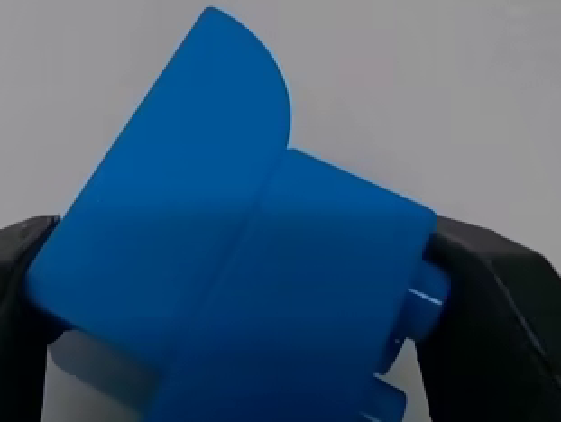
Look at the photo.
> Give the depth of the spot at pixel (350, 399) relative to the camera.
about 7.8 centimetres
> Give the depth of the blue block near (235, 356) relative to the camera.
about 7.7 centimetres
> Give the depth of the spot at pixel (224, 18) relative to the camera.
about 10.0 centimetres
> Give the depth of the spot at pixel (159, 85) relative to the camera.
about 9.2 centimetres
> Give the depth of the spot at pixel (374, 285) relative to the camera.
about 8.2 centimetres
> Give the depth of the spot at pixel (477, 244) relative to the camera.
about 8.7 centimetres
